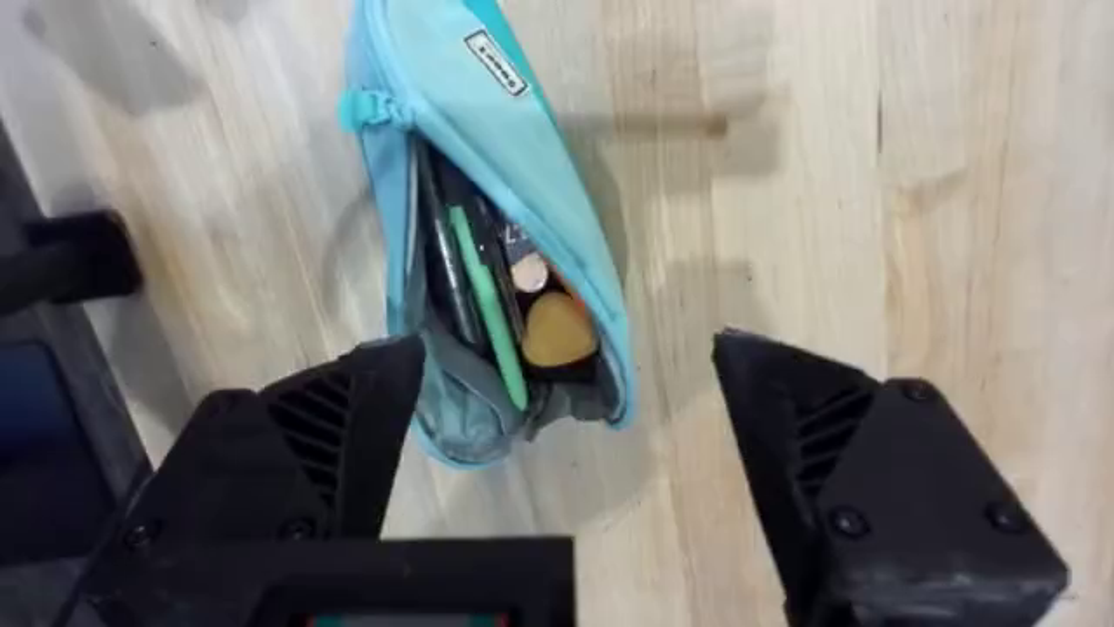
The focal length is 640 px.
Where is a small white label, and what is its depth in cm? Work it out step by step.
Location: (481, 44)
Opposite edges: (471, 33), (522, 92)
Size in the image = √((522 − 471)² + (92 − 33)²) = 78 px
Real size ≈ 3.3 cm
Distance from the camera = focal length × real size / size in the image = 640 × 3.3 / 78 = 27.1 cm
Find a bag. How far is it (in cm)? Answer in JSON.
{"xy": [442, 80], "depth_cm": 24.9}
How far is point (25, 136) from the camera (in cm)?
33.0
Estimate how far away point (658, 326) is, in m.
0.366
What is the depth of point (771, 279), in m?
0.358
